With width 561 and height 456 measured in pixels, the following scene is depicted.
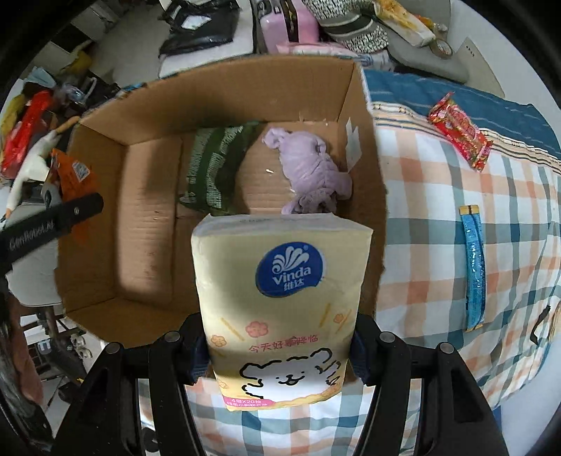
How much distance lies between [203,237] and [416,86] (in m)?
0.355

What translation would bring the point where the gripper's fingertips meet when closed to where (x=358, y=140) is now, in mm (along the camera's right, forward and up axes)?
(63, 23, 114)

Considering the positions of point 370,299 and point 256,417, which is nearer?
point 370,299

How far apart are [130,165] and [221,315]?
30.5 cm

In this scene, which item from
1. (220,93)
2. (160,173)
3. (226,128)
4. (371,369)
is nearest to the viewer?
(371,369)

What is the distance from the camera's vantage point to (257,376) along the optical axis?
0.261 feet

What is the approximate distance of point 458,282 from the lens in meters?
0.202

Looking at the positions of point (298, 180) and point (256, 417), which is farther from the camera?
point (256, 417)

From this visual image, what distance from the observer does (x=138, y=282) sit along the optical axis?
0.817 ft

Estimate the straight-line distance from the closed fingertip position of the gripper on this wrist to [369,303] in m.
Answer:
0.060

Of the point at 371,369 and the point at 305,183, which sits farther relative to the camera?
the point at 305,183

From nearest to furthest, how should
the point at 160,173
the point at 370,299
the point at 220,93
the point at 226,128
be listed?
the point at 370,299
the point at 220,93
the point at 226,128
the point at 160,173

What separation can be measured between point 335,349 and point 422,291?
0.640 ft

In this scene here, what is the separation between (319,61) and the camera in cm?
13.0

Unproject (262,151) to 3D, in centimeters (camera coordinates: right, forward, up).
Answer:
(-1.8, 23.1, 9.8)

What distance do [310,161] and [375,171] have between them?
0.243 feet

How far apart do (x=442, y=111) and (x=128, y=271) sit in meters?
0.489

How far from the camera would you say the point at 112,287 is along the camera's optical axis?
9.83 inches

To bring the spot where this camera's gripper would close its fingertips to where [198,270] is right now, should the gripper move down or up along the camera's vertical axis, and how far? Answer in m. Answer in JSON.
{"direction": "up", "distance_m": 0.025}

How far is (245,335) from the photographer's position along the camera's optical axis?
7.5 cm

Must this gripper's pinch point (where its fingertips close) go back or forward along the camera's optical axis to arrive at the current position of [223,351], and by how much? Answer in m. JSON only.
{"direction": "back", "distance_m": 0.053}

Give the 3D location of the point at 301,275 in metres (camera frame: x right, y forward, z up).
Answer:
(0.008, 0.071, -0.013)

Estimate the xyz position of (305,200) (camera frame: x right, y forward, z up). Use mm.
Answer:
(24, 192, 33)

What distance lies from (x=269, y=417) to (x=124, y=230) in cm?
33.3

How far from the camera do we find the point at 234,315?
72mm

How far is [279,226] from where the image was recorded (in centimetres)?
7.3

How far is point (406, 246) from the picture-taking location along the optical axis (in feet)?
0.700
